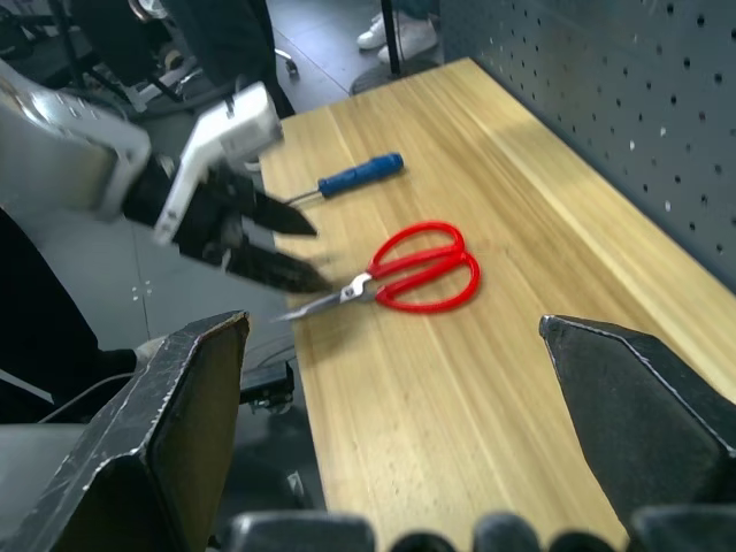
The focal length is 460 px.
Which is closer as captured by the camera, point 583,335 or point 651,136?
point 583,335

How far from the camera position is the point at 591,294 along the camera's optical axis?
316 millimetres

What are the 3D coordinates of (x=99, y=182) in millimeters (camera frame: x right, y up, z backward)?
(-162, 59, -278)

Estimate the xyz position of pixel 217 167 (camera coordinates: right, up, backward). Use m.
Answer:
(-0.093, 0.071, -0.294)

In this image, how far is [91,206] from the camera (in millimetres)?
284

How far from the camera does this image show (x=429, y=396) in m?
0.295

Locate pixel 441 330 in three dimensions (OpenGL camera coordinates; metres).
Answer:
(0.056, -0.038, -0.325)

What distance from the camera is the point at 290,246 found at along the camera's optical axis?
0.414 meters

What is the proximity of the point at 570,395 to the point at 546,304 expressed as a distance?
243 millimetres

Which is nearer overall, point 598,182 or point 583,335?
point 583,335

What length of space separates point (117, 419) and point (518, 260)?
0.329 metres

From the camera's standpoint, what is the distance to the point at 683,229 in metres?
0.323

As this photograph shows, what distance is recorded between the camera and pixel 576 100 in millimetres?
397

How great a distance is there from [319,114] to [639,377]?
54.5 centimetres

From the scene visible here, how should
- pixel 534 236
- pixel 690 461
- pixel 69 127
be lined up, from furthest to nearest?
pixel 534 236 → pixel 69 127 → pixel 690 461

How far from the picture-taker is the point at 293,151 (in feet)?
1.699

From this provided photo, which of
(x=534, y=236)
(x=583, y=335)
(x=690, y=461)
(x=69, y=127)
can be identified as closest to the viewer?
(x=690, y=461)

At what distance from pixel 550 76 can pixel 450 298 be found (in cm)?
25.0

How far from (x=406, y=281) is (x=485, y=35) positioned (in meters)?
0.350

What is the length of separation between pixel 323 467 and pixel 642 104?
33.8 cm

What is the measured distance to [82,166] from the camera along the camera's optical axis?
267 mm

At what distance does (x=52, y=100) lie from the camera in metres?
0.260
